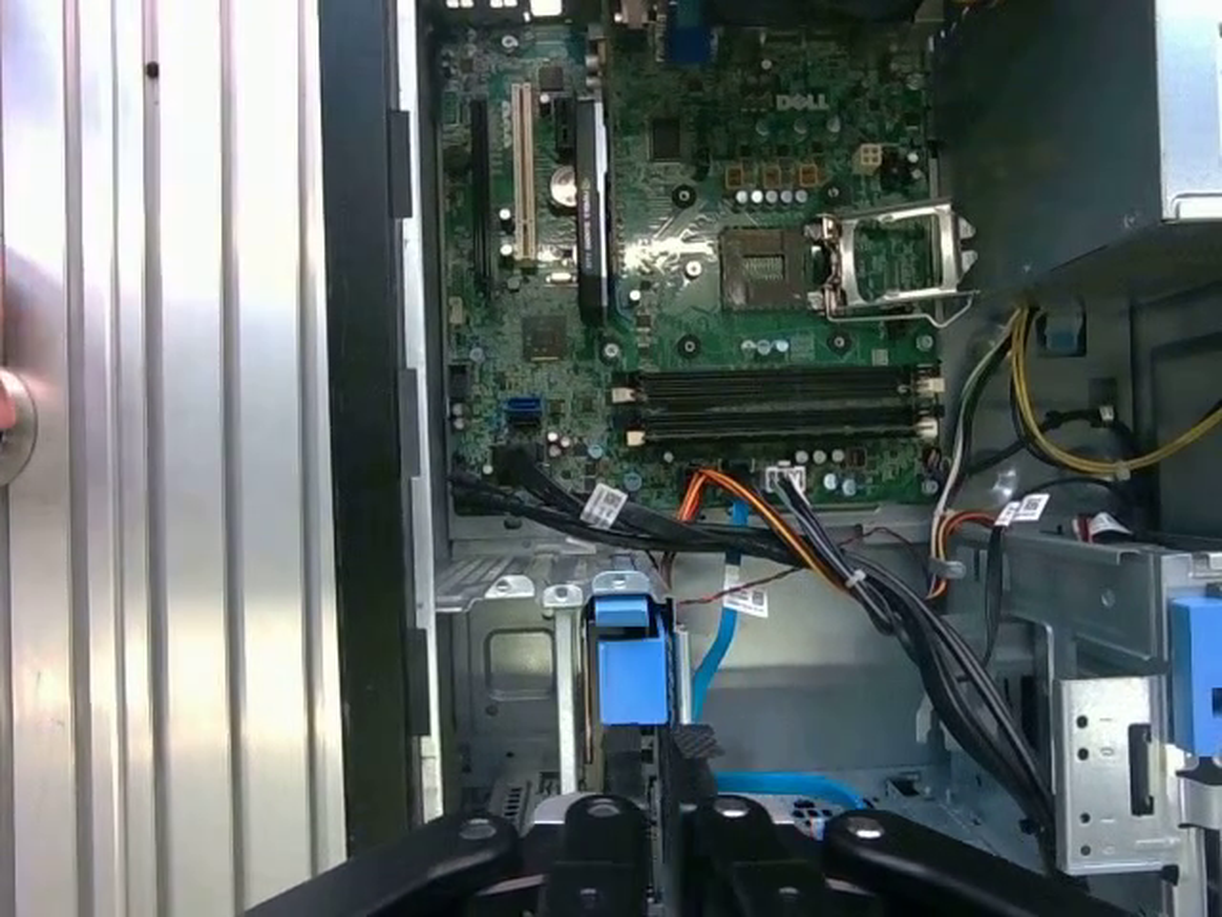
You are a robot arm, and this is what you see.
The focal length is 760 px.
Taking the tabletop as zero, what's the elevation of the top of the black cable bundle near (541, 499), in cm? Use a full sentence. Measured up from the tabletop, the highest point of the black cable bundle near (541, 499) is at 8.7 cm.
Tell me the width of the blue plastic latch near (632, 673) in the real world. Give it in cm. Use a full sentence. For the blue plastic latch near (632, 673), the width is 2.1 cm.
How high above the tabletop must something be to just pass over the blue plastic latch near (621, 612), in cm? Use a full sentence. The top of the blue plastic latch near (621, 612) is 16.5 cm above the tabletop.
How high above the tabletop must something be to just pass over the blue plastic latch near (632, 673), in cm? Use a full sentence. The top of the blue plastic latch near (632, 673) is 15.9 cm above the tabletop.
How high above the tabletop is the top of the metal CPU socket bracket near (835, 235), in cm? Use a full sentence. The top of the metal CPU socket bracket near (835, 235) is 4.8 cm above the tabletop.
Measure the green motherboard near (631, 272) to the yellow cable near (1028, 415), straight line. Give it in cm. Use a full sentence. The actual distance between the green motherboard near (631, 272) and the yellow cable near (1028, 415) is close to 20.0 cm.
